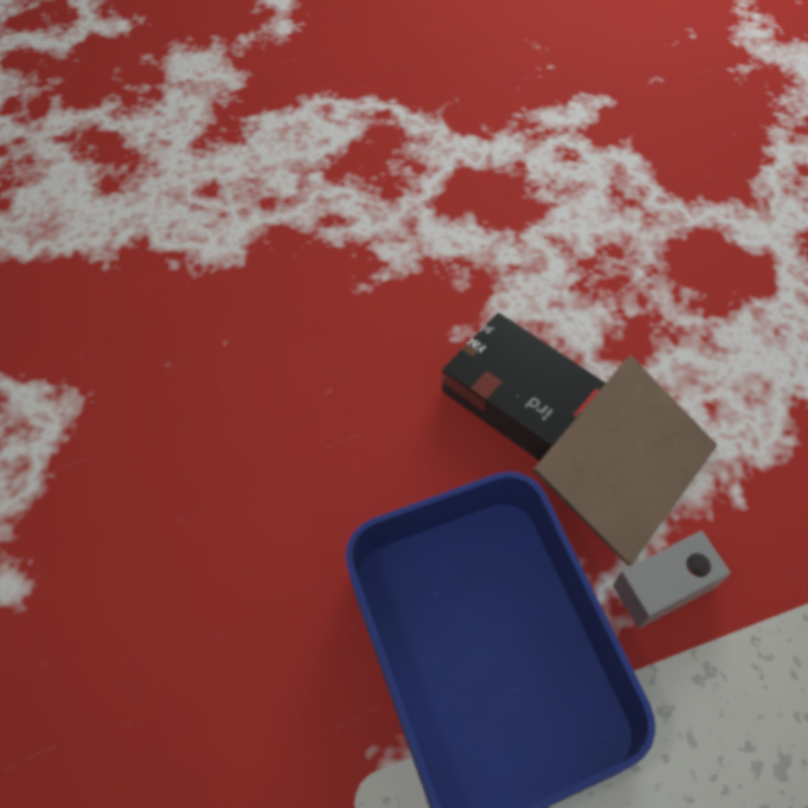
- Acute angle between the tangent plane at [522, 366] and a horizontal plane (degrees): 0
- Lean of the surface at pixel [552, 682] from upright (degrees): 90
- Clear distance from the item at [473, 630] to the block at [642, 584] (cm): 2.7
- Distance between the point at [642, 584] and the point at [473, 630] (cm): 10.6
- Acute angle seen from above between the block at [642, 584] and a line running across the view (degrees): 25
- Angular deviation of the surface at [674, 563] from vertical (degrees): 90
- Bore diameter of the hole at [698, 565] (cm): 1.6
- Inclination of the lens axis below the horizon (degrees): 60
